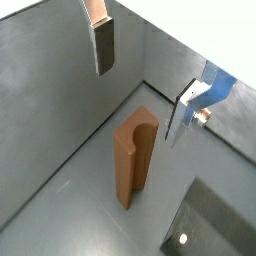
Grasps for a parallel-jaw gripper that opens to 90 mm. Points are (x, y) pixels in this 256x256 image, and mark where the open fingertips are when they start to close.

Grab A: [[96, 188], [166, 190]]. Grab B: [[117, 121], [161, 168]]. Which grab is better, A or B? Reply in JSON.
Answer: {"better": "B", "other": "slips"}

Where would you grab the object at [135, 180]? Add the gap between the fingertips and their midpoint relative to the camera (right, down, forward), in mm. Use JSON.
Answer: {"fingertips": [[101, 153], [166, 143]], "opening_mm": 84, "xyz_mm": [12, 18, 196]}

